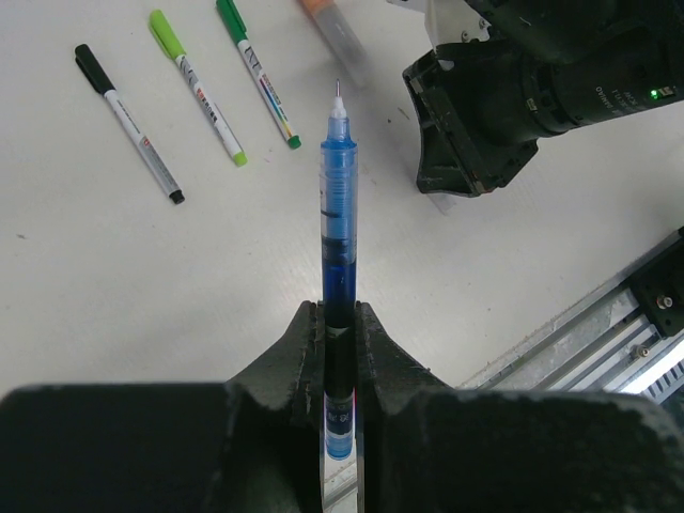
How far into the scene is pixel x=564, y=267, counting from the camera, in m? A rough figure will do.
0.40m
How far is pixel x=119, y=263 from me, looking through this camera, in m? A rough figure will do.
0.31m
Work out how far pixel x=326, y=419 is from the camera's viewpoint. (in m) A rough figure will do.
0.13m
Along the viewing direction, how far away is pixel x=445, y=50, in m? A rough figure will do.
0.25m
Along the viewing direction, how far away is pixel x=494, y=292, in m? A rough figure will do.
0.38m
